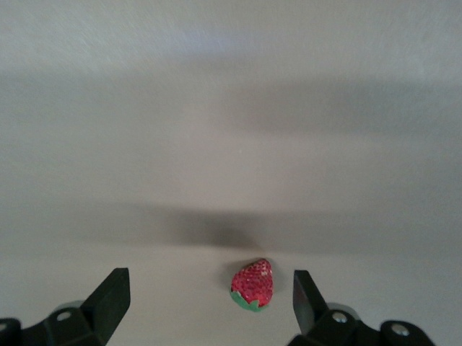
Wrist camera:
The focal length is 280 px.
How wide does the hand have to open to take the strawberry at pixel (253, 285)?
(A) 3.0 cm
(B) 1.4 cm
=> (A)
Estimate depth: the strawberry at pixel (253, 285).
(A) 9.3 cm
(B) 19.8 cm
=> (B)
